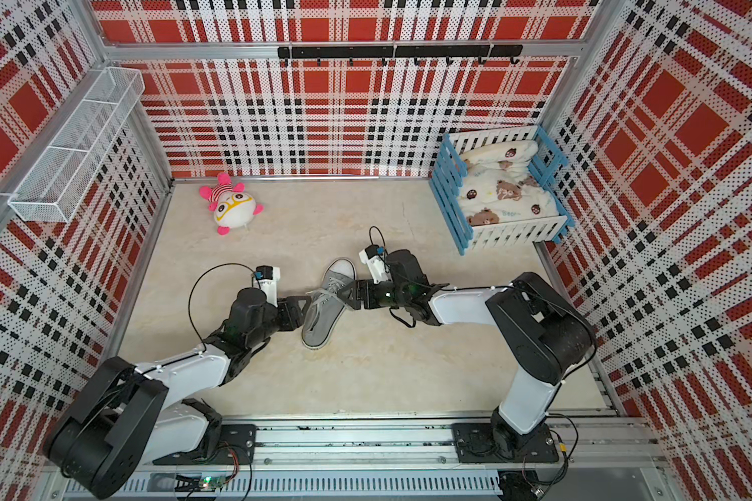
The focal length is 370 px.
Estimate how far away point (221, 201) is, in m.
1.097
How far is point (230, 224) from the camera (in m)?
1.072
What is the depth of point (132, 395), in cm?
47.3
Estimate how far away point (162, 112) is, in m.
1.097
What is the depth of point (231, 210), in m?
1.061
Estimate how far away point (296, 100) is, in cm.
106.5
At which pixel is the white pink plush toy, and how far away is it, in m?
(231, 206), 1.061 m
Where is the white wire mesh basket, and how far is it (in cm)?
(46, 194), 69.1 cm
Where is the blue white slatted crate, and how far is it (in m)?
(485, 238), 1.021 m
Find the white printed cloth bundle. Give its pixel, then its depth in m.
(497, 185), 1.063 m
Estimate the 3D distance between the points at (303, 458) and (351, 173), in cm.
84.8
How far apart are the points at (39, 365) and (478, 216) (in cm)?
107.6
